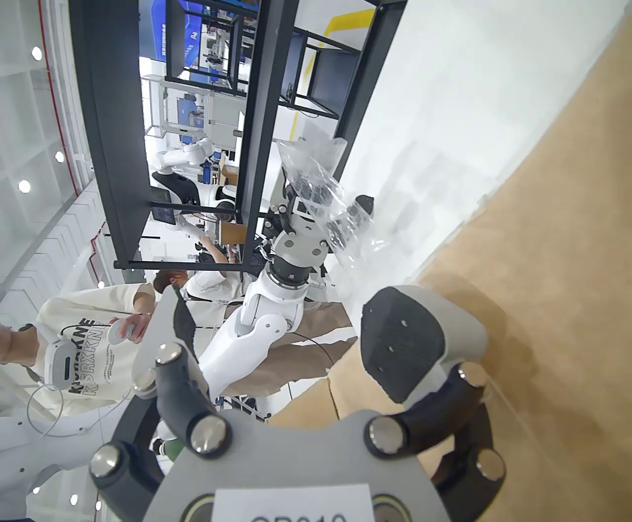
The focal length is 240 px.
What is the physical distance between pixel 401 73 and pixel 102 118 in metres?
0.546

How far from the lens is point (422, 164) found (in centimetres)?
30.5

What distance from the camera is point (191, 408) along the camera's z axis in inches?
2.53

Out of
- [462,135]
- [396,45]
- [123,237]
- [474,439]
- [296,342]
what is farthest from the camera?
[296,342]

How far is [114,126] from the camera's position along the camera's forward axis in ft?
1.592

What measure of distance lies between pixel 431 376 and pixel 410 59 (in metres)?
0.425

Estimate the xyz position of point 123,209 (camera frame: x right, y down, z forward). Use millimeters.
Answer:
(-460, -140, 576)

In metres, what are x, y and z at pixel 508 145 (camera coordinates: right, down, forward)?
(0.185, -0.113, 0.208)

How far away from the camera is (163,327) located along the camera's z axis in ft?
0.304

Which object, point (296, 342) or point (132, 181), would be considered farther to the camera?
point (296, 342)

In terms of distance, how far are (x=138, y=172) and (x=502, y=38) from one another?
0.805m

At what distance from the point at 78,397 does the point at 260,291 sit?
80.4 cm

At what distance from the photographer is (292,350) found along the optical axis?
1.016 meters

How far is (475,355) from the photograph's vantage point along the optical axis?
0.074 metres

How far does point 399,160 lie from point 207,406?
375 mm

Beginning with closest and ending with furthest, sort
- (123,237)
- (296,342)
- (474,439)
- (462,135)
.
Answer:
(474,439)
(462,135)
(123,237)
(296,342)

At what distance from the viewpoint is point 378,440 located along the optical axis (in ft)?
0.181

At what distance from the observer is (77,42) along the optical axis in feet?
1.096

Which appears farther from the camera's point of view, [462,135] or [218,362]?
[218,362]

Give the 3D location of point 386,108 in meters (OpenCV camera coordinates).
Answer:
(0.123, -0.253, 0.370)

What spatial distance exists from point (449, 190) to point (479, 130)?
6.6cm

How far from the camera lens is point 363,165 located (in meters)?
0.430

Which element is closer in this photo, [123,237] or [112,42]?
[112,42]
